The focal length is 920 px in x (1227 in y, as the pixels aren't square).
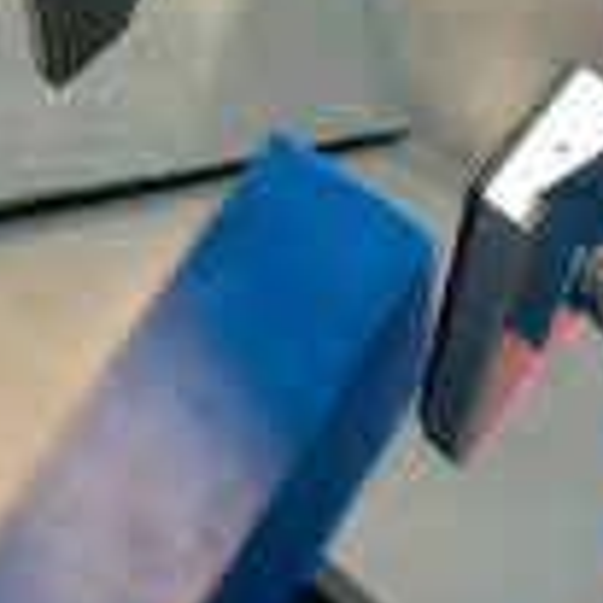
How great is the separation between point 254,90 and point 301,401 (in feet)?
1.117

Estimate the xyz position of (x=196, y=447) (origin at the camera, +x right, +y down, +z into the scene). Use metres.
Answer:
(-0.014, 0.015, 0.123)

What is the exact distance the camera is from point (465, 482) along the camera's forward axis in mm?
295

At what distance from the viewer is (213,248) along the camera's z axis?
13.8cm

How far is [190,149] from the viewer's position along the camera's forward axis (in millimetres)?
402

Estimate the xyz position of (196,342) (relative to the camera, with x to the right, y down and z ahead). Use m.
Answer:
(-0.015, 0.005, 0.131)

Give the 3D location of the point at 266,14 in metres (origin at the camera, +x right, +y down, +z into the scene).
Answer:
(-0.019, -0.110, 0.479)

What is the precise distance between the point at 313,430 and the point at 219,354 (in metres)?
0.016

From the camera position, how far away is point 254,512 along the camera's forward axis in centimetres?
11.9

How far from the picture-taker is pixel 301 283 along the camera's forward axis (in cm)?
13.4

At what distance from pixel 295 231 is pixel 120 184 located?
237mm

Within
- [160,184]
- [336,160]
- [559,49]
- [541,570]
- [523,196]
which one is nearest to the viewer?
[523,196]

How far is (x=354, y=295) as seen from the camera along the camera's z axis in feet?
0.433

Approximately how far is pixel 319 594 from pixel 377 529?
0.378 feet

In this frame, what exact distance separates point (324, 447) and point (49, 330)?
0.166 metres

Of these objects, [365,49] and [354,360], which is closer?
[354,360]

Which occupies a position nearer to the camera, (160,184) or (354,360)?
(354,360)

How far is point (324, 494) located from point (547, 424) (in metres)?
0.231

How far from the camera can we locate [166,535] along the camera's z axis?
118 mm

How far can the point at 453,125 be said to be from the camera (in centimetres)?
57.7

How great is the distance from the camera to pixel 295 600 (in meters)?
0.147

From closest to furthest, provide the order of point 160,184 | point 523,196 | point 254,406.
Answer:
point 523,196
point 254,406
point 160,184

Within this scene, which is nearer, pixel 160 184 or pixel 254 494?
pixel 254 494
